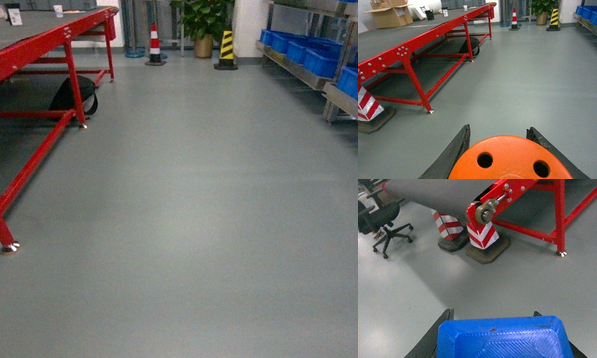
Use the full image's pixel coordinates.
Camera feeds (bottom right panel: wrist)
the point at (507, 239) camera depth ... 65 in
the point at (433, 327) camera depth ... 3 in
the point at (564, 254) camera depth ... 53 in
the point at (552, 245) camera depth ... 58 in
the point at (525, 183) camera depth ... 30 in
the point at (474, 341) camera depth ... 2 in
